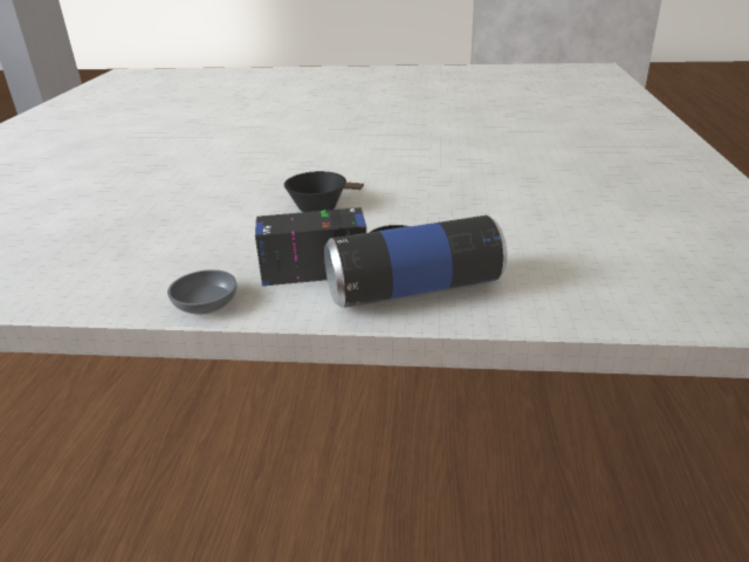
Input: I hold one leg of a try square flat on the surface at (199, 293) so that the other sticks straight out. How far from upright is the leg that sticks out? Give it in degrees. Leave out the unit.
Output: 1
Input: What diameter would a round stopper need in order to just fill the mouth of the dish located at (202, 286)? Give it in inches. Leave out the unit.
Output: 2
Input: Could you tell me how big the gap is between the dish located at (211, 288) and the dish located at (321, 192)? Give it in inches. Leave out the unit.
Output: 5
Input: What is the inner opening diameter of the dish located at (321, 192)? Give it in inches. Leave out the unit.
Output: 2
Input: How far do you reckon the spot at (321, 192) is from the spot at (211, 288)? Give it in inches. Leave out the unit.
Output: 8
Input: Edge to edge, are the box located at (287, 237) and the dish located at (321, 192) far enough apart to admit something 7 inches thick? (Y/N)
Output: N
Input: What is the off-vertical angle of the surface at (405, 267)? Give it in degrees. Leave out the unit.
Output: 21
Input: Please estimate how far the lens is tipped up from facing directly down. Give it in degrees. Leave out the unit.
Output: 59
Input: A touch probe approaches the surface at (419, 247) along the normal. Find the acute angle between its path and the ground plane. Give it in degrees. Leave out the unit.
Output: 50
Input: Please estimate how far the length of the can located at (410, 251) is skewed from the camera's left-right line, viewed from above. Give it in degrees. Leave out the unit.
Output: 16
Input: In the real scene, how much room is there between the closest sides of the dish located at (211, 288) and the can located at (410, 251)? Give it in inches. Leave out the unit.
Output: 3
